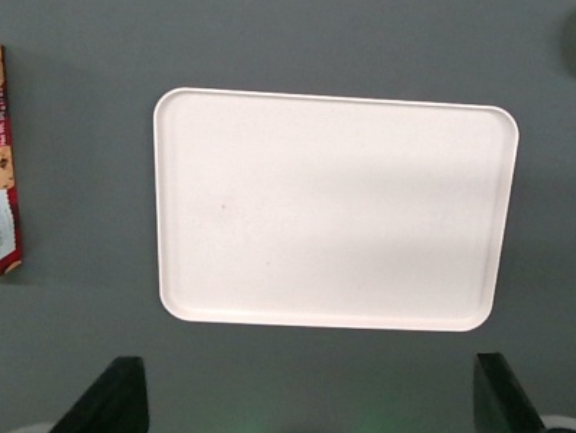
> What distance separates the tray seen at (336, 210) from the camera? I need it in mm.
552 mm
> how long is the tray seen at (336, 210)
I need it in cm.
34 cm
